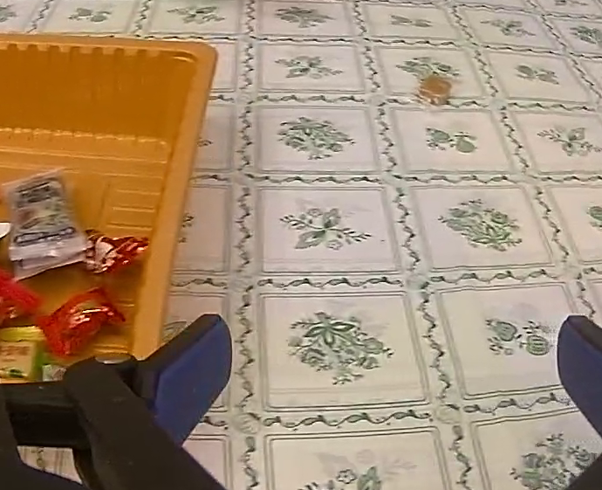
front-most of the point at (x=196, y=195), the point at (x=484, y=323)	the point at (x=484, y=323)
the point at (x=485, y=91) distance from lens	51.8 cm
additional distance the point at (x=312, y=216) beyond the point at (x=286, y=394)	8.8 cm
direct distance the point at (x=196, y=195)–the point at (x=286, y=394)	15.4 cm
